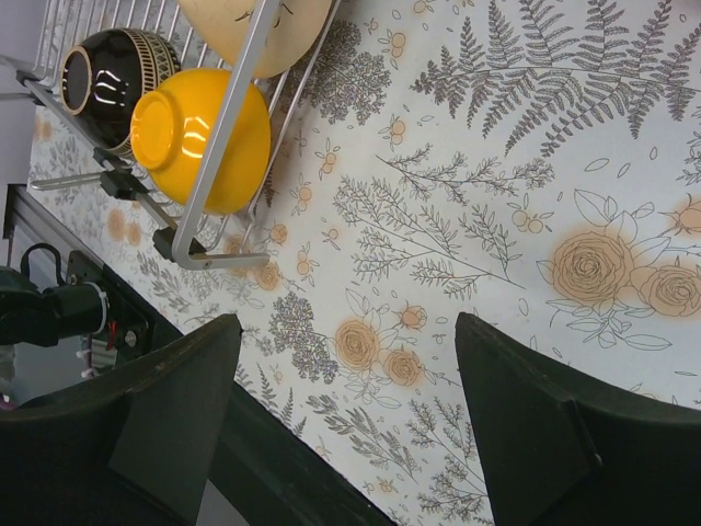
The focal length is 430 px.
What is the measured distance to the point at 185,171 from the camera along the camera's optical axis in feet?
0.95

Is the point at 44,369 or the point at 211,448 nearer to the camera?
the point at 211,448

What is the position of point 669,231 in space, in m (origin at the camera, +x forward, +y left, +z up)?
(0.220, -0.165, 0.019)

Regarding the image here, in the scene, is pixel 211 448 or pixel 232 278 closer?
pixel 211 448

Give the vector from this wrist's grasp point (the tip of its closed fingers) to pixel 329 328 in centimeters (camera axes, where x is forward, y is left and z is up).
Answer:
(19.9, 1.6, -3.0)

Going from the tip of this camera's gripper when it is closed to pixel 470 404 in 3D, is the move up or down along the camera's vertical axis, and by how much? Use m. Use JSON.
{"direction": "down", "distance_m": 0.023}

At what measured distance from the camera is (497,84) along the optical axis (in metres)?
0.26

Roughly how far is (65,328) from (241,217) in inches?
10.37

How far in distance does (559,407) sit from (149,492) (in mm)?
79

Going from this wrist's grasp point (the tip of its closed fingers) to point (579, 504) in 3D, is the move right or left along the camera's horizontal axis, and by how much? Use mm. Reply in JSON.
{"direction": "right", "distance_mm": 39}

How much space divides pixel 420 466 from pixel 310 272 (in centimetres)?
16.9

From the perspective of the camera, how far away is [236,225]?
399 mm

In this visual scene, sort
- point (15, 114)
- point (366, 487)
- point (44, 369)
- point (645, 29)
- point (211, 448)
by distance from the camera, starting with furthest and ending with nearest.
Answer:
point (44, 369)
point (15, 114)
point (366, 487)
point (645, 29)
point (211, 448)

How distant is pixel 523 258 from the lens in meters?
0.26

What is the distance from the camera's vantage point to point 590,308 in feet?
0.80

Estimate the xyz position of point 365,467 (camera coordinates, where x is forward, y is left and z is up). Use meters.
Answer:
(0.338, -0.011, -0.157)

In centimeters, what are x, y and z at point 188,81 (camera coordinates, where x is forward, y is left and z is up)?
(29.0, 11.0, 12.6)

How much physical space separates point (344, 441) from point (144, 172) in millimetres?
351

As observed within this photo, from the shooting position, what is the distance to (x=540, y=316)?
0.848ft

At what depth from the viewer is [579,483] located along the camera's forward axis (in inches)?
2.72

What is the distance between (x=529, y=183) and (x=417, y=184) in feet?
0.24

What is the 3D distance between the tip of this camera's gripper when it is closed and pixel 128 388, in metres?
0.08

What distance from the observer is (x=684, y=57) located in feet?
0.70

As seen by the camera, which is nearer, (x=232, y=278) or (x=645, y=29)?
(x=645, y=29)

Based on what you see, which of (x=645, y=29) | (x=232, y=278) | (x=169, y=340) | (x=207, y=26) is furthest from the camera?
(x=169, y=340)

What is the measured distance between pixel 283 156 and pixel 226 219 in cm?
7.2

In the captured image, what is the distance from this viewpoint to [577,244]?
244 mm
